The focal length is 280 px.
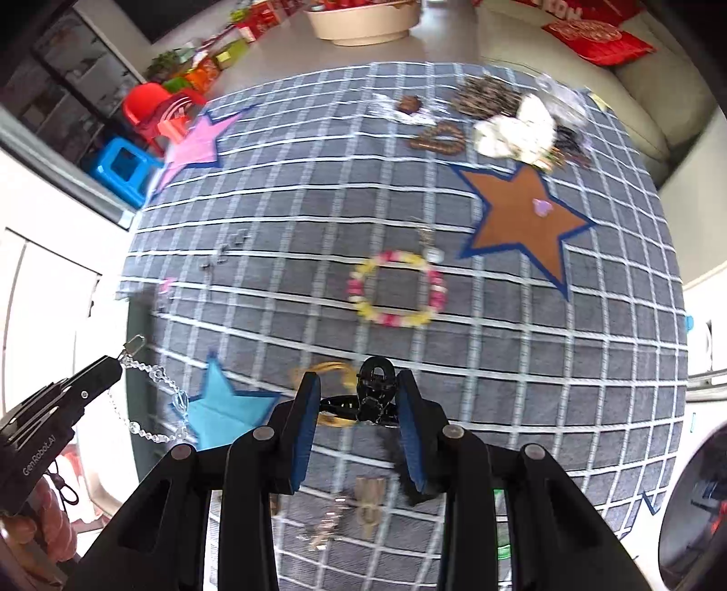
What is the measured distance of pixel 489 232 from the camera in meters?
0.211

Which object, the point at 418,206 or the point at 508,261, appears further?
the point at 418,206

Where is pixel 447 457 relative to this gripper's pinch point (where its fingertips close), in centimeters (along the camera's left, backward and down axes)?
(-2.6, 5.9, 0.7)

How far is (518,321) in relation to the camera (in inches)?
7.43

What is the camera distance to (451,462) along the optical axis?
6.8cm

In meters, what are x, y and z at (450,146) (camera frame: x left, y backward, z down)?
(-0.096, -0.238, -0.166)

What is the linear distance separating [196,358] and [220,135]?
341 millimetres

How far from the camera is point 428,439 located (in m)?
0.076

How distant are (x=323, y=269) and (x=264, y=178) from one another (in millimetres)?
146

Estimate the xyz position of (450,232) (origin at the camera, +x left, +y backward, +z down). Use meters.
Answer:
(-0.079, -0.219, -0.065)

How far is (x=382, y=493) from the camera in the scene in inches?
7.02

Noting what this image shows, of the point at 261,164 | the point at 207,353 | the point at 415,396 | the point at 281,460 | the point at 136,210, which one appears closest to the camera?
the point at 281,460

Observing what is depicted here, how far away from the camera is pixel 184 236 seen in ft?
0.949

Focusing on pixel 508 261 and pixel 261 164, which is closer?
pixel 508 261

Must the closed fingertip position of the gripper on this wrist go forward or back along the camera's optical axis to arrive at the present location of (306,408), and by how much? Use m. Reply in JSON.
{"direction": "back", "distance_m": 0.037}

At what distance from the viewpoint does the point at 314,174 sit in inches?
10.44

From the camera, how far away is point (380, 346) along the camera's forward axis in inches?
8.17

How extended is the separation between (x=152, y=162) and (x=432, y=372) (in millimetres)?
1926

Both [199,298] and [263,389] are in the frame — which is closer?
[263,389]

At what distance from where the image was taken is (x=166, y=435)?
229 mm

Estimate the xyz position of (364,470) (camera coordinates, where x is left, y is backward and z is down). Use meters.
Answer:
(-0.006, -0.187, 0.121)

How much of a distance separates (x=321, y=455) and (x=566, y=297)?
0.774 ft

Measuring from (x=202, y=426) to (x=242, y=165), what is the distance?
0.995 feet

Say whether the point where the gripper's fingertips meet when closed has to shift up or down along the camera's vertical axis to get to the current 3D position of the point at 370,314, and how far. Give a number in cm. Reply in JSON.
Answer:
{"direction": "up", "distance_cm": 3.3}

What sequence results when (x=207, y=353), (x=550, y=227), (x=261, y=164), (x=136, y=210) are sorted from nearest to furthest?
(x=550, y=227)
(x=207, y=353)
(x=261, y=164)
(x=136, y=210)

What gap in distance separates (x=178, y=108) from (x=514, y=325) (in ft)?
5.928

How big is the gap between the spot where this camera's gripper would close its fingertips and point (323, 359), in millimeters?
89
